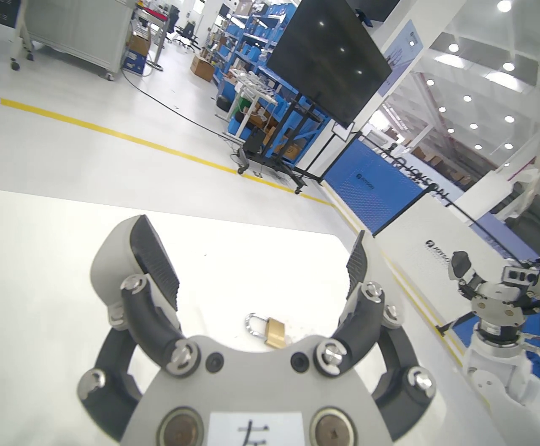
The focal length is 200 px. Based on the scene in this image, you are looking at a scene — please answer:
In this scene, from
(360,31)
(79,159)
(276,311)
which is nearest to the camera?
(276,311)

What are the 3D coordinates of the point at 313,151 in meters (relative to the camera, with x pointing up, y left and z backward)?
(1.232, -0.874, -3.469)

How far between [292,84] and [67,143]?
2089mm

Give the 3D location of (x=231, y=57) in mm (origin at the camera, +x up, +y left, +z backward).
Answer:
(3801, 710, -4484)

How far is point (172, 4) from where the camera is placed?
4652 millimetres

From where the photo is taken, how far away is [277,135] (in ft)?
9.275

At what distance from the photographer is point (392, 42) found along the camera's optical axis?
2.362 meters

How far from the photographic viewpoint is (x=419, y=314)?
2.331 meters

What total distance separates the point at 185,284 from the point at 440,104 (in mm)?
6971

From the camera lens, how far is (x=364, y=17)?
248.2 centimetres

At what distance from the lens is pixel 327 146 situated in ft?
11.387

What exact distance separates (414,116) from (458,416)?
640.4cm

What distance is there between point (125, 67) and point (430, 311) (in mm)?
5232

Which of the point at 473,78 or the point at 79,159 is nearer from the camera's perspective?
the point at 79,159

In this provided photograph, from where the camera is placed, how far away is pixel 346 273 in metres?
0.630

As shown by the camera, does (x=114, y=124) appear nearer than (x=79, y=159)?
No

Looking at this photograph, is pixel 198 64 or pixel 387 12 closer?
pixel 387 12

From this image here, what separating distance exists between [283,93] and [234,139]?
3.669 ft

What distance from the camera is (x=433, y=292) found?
96.26 inches

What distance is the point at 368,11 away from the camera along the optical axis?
7.955ft

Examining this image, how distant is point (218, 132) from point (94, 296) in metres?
2.991

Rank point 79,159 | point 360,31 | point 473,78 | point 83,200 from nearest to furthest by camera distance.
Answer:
point 83,200 < point 79,159 < point 360,31 < point 473,78

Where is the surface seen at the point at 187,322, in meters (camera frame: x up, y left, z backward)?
(-0.139, 0.105, -0.277)
